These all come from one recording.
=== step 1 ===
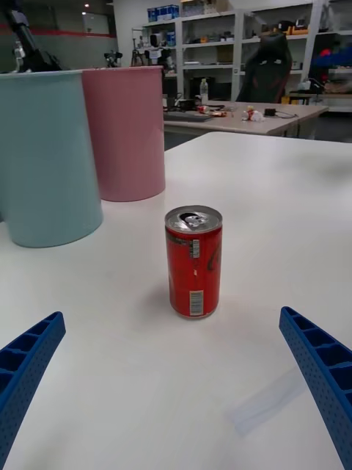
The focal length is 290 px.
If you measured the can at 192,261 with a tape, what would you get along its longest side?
4.4 inches
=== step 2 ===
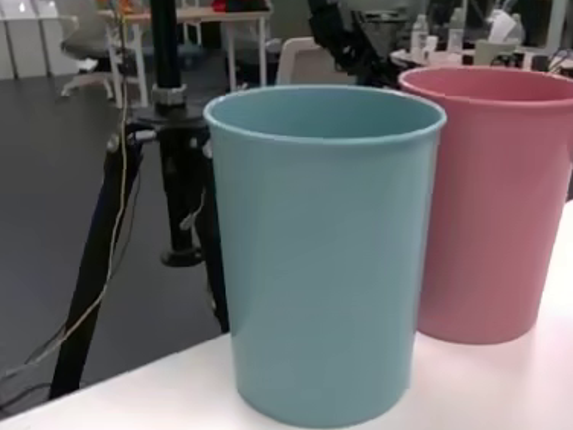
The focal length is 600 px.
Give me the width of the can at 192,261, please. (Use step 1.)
1.9 inches
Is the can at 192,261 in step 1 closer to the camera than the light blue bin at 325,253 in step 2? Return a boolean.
true
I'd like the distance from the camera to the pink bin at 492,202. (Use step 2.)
19.0 inches
